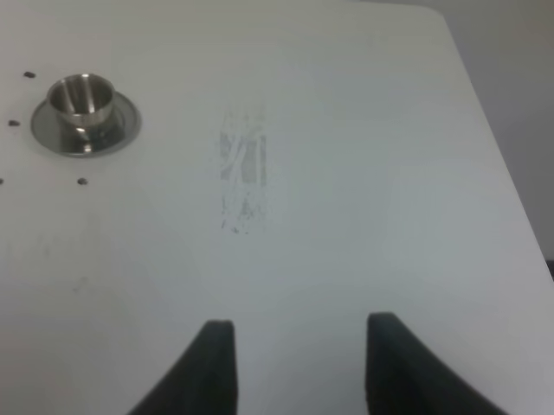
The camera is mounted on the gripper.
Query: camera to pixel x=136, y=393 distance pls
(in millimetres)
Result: 344 millimetres
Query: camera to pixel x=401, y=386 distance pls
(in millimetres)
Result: 91 millimetres
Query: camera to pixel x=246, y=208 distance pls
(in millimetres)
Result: 454 millimetres
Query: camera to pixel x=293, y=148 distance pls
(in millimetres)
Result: 508 millimetres
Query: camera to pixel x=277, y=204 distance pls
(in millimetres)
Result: 460 millimetres
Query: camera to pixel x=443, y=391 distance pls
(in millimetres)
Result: 84 millimetres
